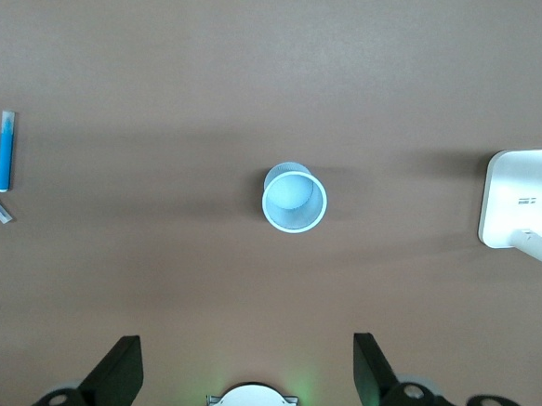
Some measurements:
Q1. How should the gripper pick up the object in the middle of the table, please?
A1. Grip it gently by its sides and keep it level so that it doesn't tip over.

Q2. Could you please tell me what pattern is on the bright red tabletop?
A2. The tabletop isn't red; it's plain greyish-brown.

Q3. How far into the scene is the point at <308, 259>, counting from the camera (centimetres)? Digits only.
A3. 63.5

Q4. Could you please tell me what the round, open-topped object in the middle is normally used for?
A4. Holding drinks.

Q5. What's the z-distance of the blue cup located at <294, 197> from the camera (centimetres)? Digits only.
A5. 59.2

